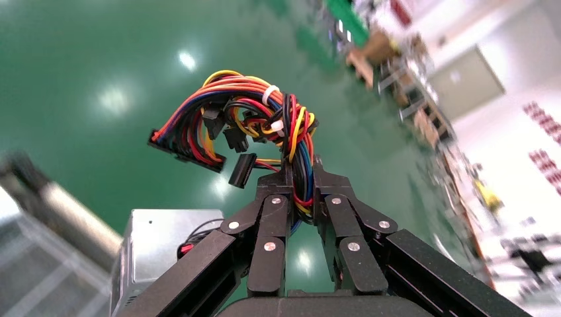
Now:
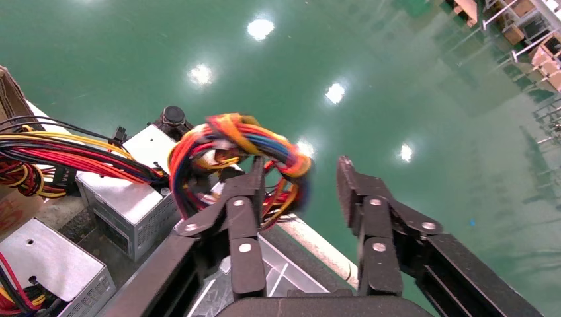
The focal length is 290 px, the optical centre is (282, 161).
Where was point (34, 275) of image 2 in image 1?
out of view
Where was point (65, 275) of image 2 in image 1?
out of view
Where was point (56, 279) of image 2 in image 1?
out of view
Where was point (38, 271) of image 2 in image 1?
out of view
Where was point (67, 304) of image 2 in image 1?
out of view
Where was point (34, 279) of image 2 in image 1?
out of view
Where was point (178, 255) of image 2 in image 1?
on the gripper
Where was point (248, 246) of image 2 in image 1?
on the gripper
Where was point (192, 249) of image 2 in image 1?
on the gripper
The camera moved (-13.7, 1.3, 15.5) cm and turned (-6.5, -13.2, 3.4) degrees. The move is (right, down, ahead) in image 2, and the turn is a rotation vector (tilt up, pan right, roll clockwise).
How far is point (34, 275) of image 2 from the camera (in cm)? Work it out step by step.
Match in image 1: out of view, so can't triangulate
Estimated depth ≈ 17.1 cm
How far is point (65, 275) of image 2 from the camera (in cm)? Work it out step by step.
Match in image 1: out of view, so can't triangulate
Estimated depth ≈ 17.7 cm
